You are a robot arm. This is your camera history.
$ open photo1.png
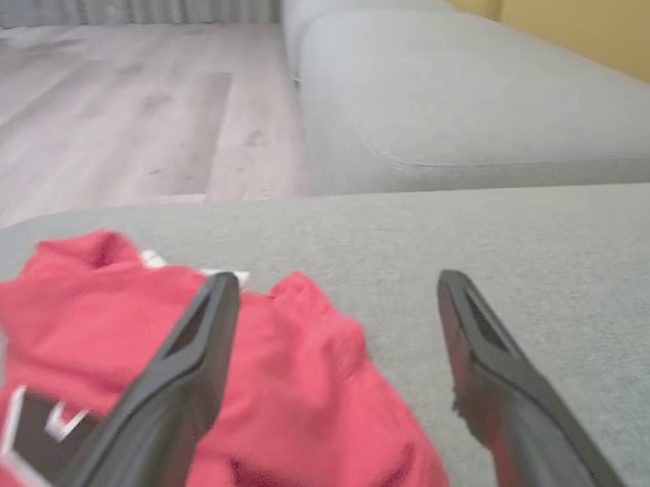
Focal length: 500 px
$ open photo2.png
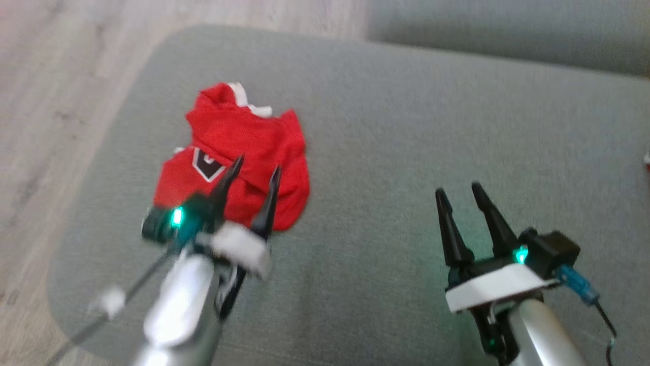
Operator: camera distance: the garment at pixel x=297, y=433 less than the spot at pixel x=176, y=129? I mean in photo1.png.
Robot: yes
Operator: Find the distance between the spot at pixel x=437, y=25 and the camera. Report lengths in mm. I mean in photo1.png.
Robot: about 1167 millimetres
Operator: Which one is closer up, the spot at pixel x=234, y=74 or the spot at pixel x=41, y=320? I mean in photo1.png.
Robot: the spot at pixel x=41, y=320
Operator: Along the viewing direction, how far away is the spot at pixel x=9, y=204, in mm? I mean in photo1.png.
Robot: about 1198 millimetres
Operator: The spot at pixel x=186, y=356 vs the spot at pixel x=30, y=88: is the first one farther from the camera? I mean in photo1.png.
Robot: no
